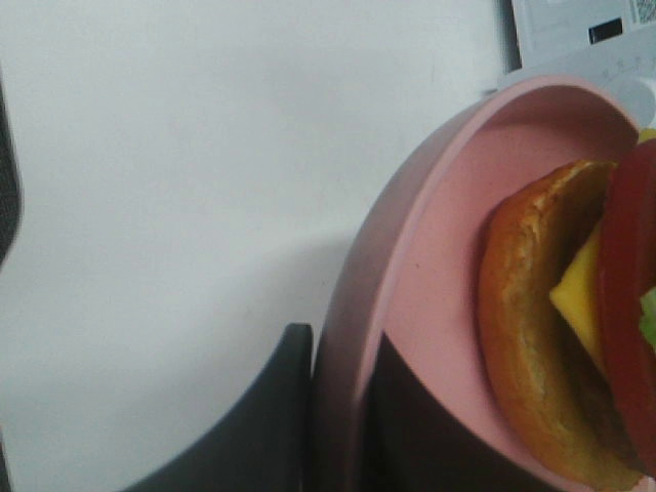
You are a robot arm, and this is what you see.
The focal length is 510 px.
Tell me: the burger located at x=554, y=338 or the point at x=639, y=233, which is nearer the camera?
point at x=639, y=233
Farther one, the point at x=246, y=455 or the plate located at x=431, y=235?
plate located at x=431, y=235
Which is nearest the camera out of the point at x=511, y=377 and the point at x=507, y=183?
point at x=511, y=377
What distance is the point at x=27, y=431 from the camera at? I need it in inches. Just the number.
8.5
